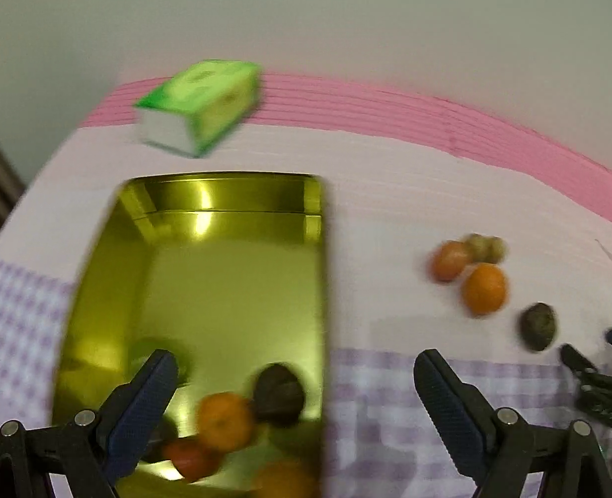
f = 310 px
Work out how far the dark round fruit located at (x=279, y=394) is from the camera's viewpoint. Roughly is fine.
Answer:
17 centimetres
What's the distance to the gold tin located at (x=219, y=207) from the camera position? Roughly is fine.
Answer:
27 centimetres
So how far away from us is the red fruit located at (x=191, y=458) in this picture? Roughly is fine.
Answer:
14 centimetres
The point at (x=223, y=271): more than 20 centimetres from the lens or not? (yes/no)
Answer:
yes
Compute the depth difference, the point at (x=60, y=121) minus the point at (x=149, y=197). Roughly is fine.
Answer:
28 centimetres
How far apart, point to point, are the dark round fruit located at (x=279, y=394) and the red fruit located at (x=191, y=458)? Roughly is fine.
Answer:
7 centimetres
Depth estimate for the point at (x=222, y=297), please. Roughly is fine.
Answer:
23 centimetres
